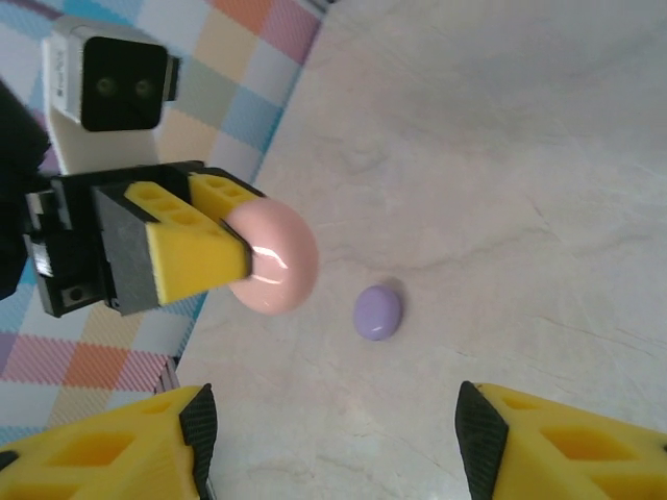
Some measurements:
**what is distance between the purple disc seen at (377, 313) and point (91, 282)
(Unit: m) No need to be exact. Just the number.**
0.22

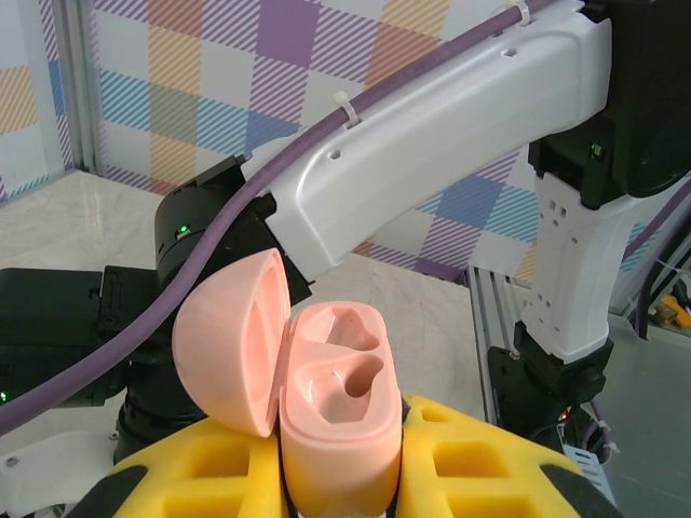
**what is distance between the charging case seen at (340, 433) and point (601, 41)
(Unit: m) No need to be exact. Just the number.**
0.22

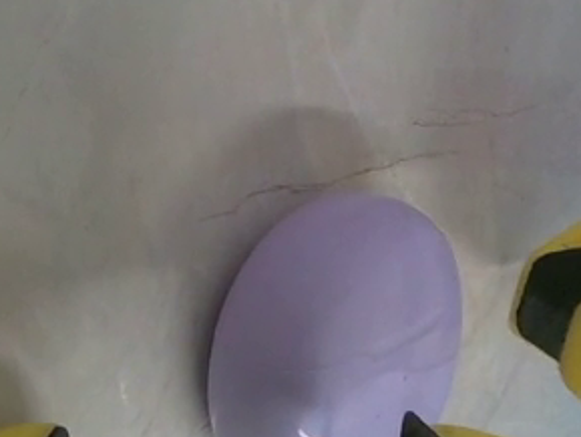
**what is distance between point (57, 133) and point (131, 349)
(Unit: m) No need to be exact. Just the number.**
0.03

